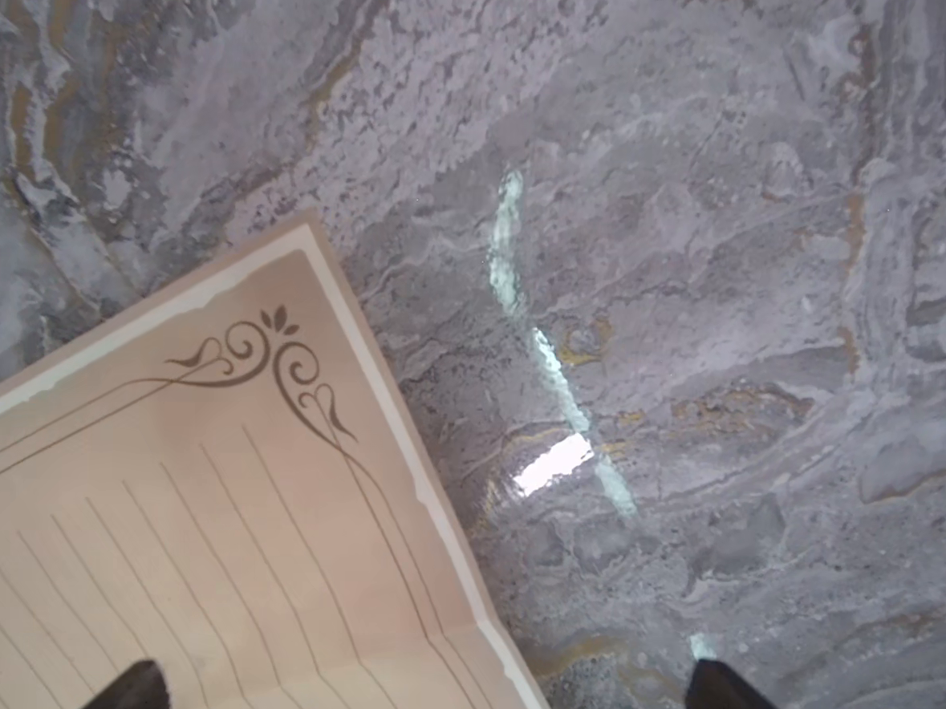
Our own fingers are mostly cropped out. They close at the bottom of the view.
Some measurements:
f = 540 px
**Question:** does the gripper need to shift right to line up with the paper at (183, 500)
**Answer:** no

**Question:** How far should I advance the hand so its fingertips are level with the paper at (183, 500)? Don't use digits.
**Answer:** two inches

